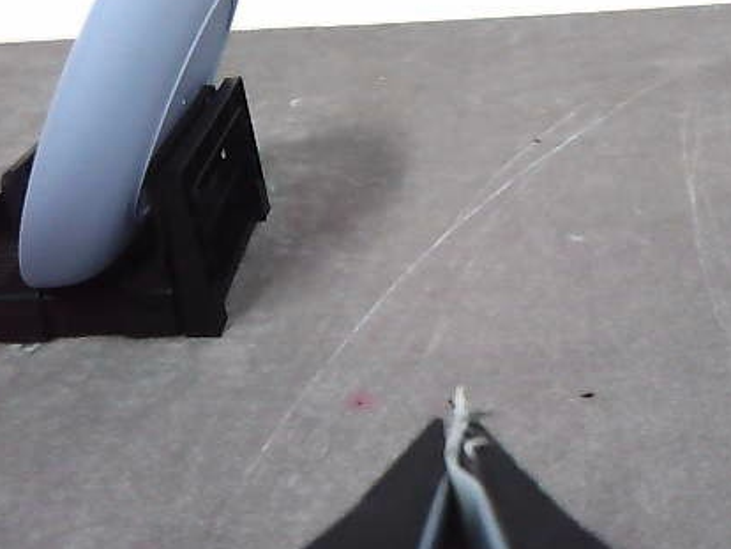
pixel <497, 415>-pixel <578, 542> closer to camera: pixel <578, 542>
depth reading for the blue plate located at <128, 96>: 0.281 meters
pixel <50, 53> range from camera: 0.744 meters
